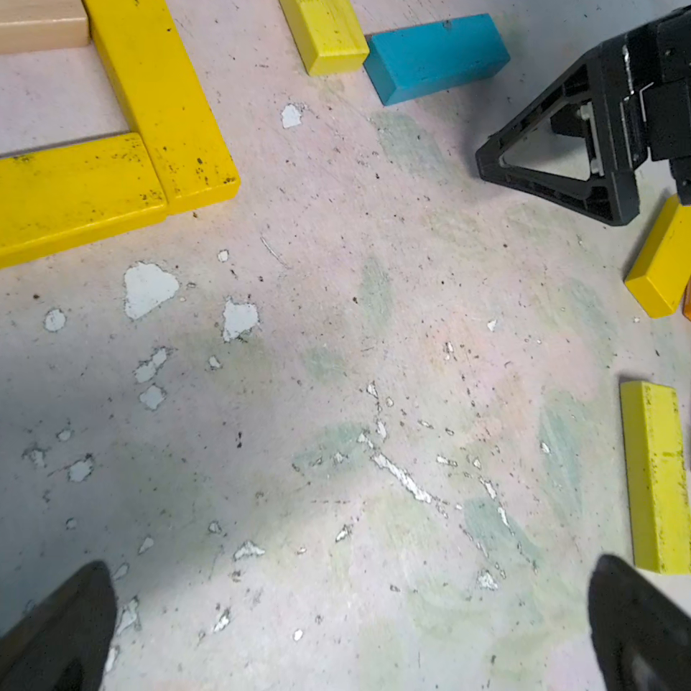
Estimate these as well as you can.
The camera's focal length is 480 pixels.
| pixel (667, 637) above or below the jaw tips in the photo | below |
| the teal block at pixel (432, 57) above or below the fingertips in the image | above |
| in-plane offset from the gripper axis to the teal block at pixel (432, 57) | right 41 millimetres, up 76 millimetres |
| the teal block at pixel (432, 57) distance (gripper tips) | 226 millimetres |
